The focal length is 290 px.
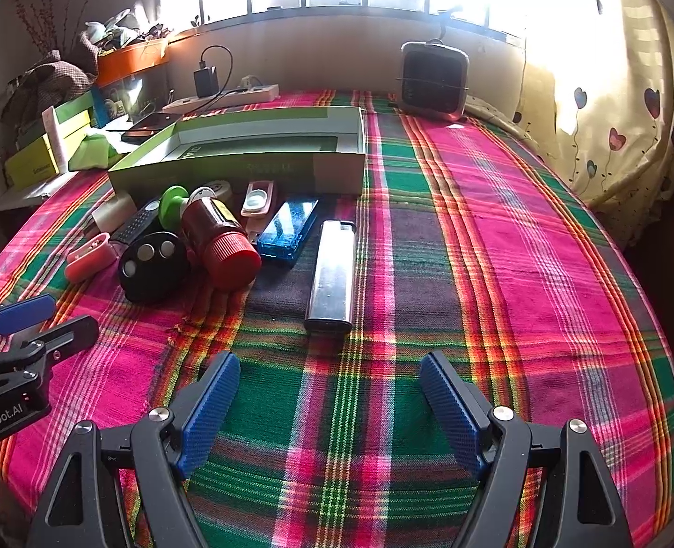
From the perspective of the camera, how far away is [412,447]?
9.5cm

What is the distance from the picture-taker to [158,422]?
0.201 ft

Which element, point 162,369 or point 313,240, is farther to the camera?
point 313,240

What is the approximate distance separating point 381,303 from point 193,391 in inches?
3.89

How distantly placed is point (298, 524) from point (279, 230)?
149 mm

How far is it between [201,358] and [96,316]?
87 mm

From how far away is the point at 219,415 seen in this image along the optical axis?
3.37 inches

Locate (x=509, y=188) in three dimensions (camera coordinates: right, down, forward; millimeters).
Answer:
(177, -88, 247)

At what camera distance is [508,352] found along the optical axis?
123mm

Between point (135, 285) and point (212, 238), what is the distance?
0.182ft

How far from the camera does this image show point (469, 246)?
180 millimetres

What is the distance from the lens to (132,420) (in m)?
0.09

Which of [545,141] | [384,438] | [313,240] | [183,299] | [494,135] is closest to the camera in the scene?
[384,438]

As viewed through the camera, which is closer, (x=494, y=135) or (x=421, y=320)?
(x=421, y=320)

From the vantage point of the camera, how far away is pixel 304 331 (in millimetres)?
133

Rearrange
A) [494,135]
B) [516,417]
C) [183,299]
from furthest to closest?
[494,135]
[183,299]
[516,417]

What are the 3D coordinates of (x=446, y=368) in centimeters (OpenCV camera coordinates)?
(4.0, 3.4, 9.5)

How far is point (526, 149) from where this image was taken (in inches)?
14.39

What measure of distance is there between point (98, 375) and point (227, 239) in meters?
0.10

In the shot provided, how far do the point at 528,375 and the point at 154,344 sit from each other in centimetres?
19.0

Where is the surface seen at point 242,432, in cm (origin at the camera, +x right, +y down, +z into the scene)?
(-3.8, 6.3, 9.8)

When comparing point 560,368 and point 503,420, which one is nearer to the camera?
point 503,420

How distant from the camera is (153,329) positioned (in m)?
0.13
